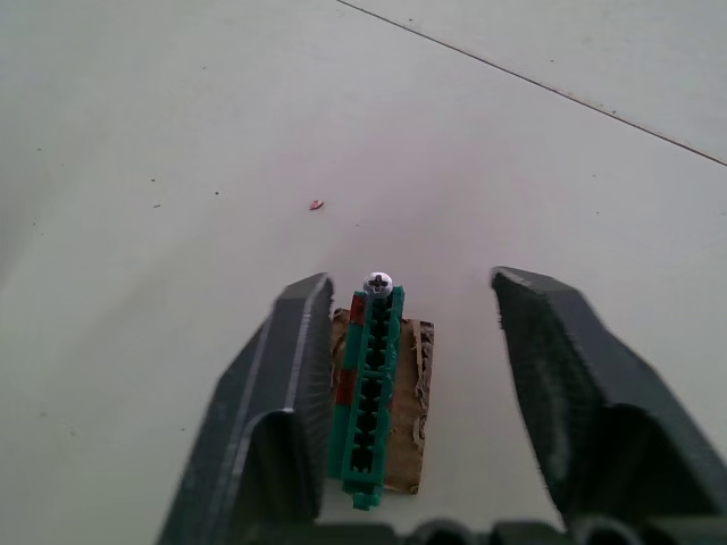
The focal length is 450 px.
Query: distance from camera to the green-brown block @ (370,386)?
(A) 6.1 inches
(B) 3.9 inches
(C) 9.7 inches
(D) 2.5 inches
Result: (B) 3.9 inches
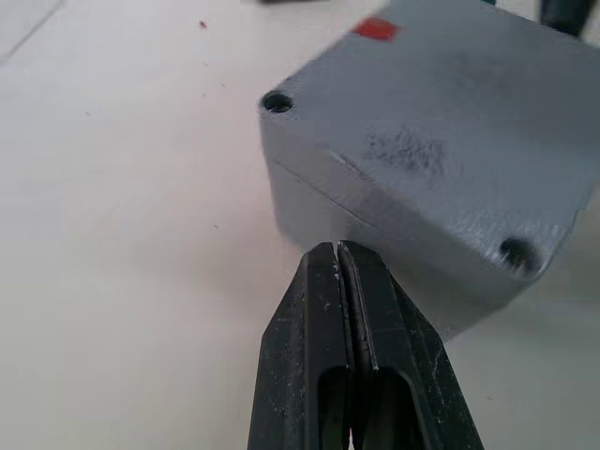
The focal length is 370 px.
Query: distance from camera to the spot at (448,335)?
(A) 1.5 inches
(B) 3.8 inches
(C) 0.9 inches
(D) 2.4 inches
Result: (B) 3.8 inches
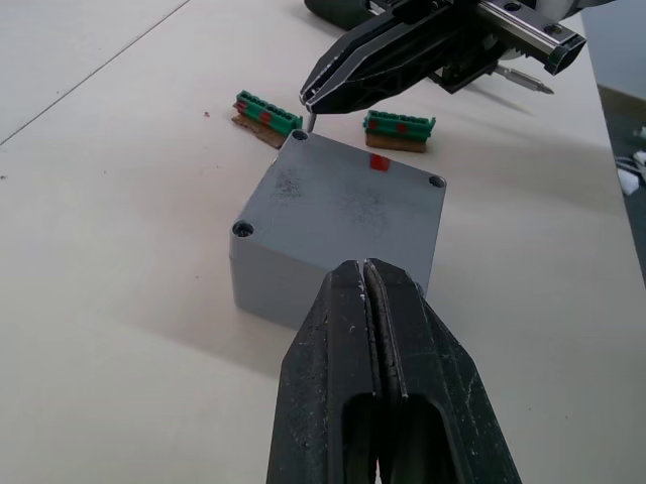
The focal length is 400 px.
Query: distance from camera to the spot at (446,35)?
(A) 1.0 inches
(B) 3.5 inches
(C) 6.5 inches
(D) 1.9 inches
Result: (C) 6.5 inches
